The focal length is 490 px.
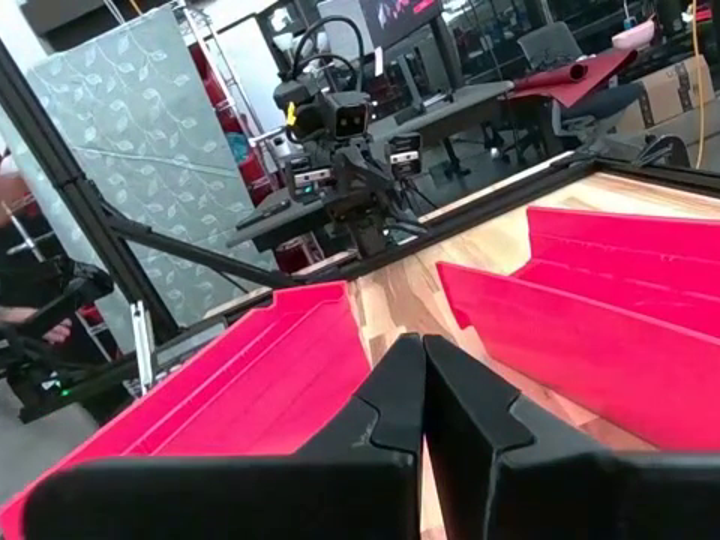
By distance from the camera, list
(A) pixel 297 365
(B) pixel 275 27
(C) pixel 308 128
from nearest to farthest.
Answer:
(A) pixel 297 365, (C) pixel 308 128, (B) pixel 275 27

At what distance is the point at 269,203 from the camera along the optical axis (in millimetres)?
1436

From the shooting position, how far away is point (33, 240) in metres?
2.480

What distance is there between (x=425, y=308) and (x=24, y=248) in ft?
8.441

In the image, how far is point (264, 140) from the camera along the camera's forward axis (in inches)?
97.18

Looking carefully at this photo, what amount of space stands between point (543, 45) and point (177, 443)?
3555 mm

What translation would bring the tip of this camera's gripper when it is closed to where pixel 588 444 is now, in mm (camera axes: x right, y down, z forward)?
(13, 3, -49)

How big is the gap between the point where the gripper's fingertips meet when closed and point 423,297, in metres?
0.494

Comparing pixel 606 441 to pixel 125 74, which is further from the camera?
pixel 125 74

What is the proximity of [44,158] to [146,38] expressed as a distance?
1787 millimetres

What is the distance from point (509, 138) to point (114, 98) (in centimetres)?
212.1

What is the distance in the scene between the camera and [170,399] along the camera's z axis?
412 millimetres

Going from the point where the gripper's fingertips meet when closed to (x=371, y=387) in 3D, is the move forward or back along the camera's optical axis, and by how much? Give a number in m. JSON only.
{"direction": "back", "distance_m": 0.032}

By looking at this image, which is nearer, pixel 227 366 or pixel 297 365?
pixel 297 365

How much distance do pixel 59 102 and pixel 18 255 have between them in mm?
807

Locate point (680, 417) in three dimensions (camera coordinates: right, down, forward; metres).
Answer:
(0.158, 0.073, 0.231)

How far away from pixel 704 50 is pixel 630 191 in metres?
2.488

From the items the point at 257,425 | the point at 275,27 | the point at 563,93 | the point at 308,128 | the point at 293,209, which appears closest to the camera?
the point at 257,425

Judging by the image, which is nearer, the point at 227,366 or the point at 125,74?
the point at 227,366

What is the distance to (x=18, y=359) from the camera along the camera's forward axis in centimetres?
79.5

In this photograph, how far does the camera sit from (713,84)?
3108 millimetres

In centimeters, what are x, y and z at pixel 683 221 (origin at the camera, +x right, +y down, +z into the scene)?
(19.0, -2.9, 27.6)

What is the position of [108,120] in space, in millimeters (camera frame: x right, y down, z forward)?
(-1124, -669, 2225)

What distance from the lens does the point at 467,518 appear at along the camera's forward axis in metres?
0.071

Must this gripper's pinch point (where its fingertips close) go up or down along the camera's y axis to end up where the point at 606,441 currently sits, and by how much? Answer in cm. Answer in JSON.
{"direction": "down", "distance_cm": 8.6}

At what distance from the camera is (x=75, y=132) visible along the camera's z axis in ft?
7.336

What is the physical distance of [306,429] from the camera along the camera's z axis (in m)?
0.407
